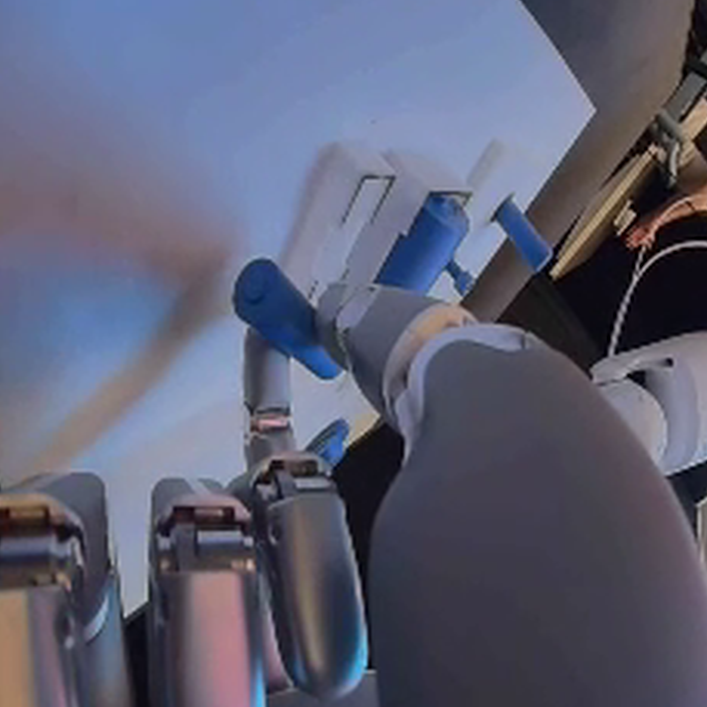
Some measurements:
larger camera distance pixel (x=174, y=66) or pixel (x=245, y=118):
pixel (x=245, y=118)
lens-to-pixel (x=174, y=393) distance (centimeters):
14.9
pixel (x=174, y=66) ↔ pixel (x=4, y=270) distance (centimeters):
4.8
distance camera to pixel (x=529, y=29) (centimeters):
15.1
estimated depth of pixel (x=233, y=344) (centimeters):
15.9
